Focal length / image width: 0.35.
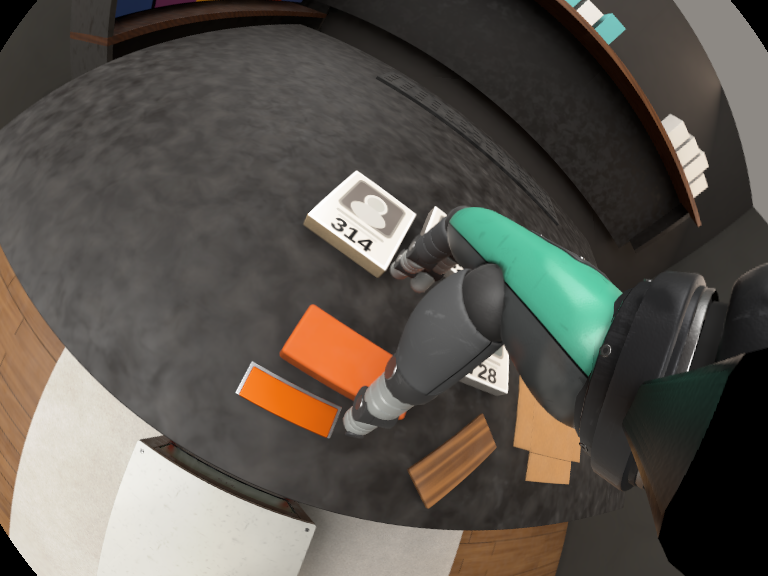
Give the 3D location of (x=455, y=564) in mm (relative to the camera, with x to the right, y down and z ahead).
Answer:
(335, 1296, 766)

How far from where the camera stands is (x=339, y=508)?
20.0cm

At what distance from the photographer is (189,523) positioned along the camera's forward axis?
0.32m

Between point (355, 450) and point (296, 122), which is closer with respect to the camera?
point (355, 450)

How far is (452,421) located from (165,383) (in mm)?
322

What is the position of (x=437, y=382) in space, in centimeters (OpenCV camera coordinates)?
(2.3, 4.0, 11.0)

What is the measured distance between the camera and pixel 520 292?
7.8cm

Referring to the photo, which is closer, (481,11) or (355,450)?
(355,450)

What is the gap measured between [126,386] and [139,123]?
1.321 ft

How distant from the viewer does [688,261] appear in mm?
1258

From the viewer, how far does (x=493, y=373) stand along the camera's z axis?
0.35 m

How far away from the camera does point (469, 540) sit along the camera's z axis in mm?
860

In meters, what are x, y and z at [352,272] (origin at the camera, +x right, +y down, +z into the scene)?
(-0.039, -0.019, 0.336)

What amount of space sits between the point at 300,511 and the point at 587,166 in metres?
2.10

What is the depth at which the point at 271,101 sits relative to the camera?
1.384ft

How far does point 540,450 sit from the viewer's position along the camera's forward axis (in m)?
0.36

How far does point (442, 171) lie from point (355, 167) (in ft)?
0.85

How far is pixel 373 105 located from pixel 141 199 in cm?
60.7

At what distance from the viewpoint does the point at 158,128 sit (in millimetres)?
269

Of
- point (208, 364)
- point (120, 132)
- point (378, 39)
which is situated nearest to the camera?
point (208, 364)

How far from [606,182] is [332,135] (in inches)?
68.34

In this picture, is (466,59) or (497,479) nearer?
(497,479)

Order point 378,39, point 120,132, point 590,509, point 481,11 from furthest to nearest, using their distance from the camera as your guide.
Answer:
point 378,39 → point 481,11 → point 590,509 → point 120,132
